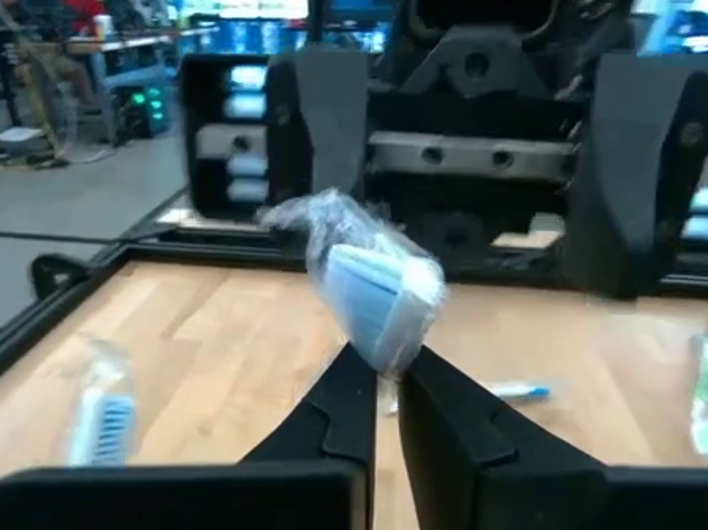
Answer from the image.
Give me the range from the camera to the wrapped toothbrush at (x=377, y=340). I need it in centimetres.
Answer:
8.8 centimetres
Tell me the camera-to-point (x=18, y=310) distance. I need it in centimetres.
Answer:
205.1 centimetres
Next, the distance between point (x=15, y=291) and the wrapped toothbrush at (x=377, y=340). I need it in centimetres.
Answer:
257.4 centimetres
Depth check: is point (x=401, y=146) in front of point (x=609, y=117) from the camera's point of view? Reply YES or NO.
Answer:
NO
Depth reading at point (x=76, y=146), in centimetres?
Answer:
416.5 centimetres
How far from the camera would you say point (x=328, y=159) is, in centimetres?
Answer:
12.4 centimetres
